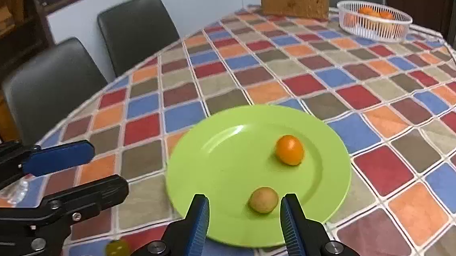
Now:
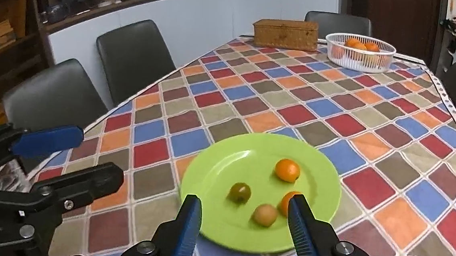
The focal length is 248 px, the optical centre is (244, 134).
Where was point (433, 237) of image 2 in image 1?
[454, 232]
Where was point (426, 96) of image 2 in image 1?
[445, 70]
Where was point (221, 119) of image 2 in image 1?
[220, 90]
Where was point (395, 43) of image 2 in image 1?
[411, 14]
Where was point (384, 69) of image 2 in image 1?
[400, 40]
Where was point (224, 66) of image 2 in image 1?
[228, 36]
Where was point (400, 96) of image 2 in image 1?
[417, 68]
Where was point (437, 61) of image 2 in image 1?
[453, 37]
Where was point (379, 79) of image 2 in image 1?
[394, 49]
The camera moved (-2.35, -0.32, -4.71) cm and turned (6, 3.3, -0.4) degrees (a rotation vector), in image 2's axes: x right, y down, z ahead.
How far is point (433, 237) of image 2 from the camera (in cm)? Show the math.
Same point in image 1: (454, 232)
Lens distortion: too large to triangulate
Depth by eye: about 24.3 cm
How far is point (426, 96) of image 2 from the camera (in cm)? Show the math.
Same point in image 1: (445, 70)
Lens distortion: too large to triangulate
Depth by eye: about 58.3 cm
